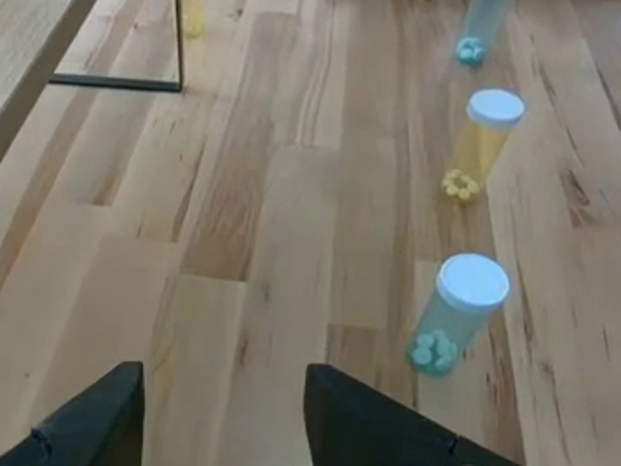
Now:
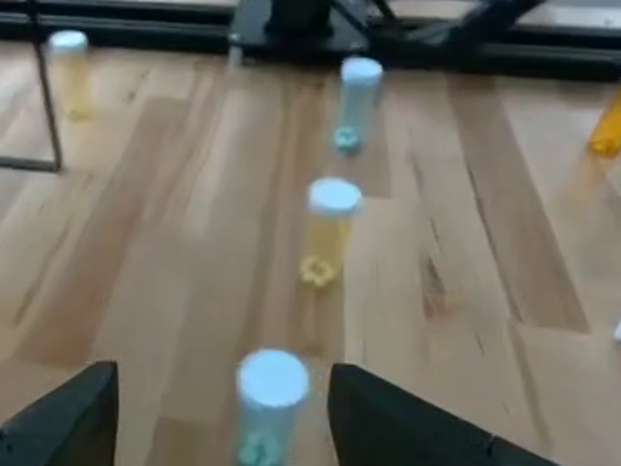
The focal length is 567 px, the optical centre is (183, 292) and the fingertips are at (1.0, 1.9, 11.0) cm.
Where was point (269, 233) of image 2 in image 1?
[403, 148]
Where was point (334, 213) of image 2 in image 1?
[497, 125]
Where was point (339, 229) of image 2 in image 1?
[484, 142]
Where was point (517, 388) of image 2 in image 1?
out of view
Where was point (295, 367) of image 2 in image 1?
[492, 266]
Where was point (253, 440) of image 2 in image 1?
[425, 342]
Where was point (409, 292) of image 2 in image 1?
[552, 203]
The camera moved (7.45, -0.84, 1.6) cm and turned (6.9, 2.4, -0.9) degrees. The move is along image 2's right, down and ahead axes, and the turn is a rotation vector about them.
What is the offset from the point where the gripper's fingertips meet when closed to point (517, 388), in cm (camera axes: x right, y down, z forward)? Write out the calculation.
In image 1: out of view, so can't triangulate
Depth by eye ≈ 28.3 cm
Right of the camera = (x - centre x) * depth / focal length = (517 - 183) * 28.3 / 567 = 16.7 cm
Down from the camera = (y - centre y) * depth / focal length = (388 - 292) * 28.3 / 567 = 4.8 cm
Offset = (right, down, depth) - fingertips = (16.7, 4.8, 28.3) - (1.0, 1.9, 11.0) = (15.7, 2.9, 17.3) cm
Between the fingers? no
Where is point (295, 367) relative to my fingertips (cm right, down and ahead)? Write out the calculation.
In image 1: (492, 266)
Lens distortion: small
With the camera's turn undone = (492, 266) rotated by (-6.9, -2.4, 0.9) degrees = (462, 339)
Parallax in x = 462 - 295 = 167 px
Pixels from centre = 462 - 183 = 279 px
Depth = (focal length * move right - pixels from centre * move ahead) / parallax = (567 * 7.45 - 279 * 1.6) / 167 = (4224.15 - 446.4) / 167 = 3777.75 / 167 = 22.6 cm
Right of the camera = (x - centre x) * depth / focal length = (295 - 183) * 22.6 / 567 = 4.5 cm
Down from the camera = (y - centre y) * depth / focal length = (367 - 292) * 22.6 / 567 = 3.0 cm
Offset = (right, down, depth) - fingertips = (4.5, 3.0, 22.6) - (1.0, 1.9, 11.0) = (3.5, 1.1, 11.6) cm
Between the fingers? no
